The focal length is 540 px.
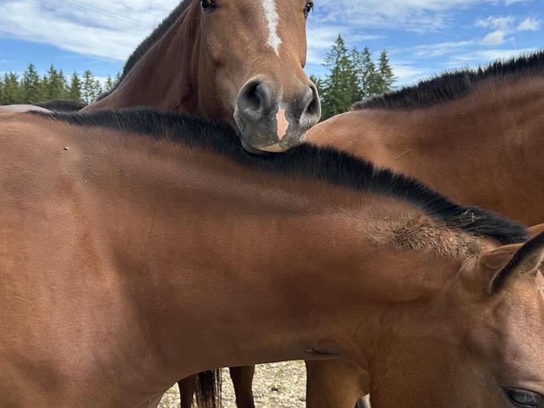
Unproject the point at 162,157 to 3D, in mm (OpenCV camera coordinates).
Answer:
(-379, -162, 1851)

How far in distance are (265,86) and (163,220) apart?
62 cm

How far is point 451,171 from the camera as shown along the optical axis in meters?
2.74

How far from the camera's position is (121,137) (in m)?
1.91

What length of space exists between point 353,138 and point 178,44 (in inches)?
42.6

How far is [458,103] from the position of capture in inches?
112

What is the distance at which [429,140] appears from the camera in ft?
9.20

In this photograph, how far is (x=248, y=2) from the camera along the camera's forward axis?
2401 mm

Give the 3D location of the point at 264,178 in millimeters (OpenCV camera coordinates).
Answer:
(-28, -85, 1776)

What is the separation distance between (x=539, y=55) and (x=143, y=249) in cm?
225

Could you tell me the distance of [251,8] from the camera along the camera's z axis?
7.79 feet

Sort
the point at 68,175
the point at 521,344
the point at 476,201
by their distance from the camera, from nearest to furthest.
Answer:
the point at 521,344
the point at 68,175
the point at 476,201

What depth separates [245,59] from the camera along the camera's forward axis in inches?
88.1

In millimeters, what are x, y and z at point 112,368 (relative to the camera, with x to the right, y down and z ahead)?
(-518, 534, 1730)

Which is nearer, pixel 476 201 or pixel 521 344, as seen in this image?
pixel 521 344

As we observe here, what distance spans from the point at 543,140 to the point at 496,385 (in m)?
1.48

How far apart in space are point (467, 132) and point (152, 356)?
6.04ft

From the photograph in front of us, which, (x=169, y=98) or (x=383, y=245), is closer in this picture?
(x=383, y=245)

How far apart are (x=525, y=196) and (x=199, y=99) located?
1569 mm

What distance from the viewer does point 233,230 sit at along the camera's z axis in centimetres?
173

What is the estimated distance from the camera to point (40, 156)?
184 centimetres

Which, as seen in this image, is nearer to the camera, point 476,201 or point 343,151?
point 343,151

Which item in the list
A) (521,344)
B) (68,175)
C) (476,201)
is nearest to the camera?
(521,344)
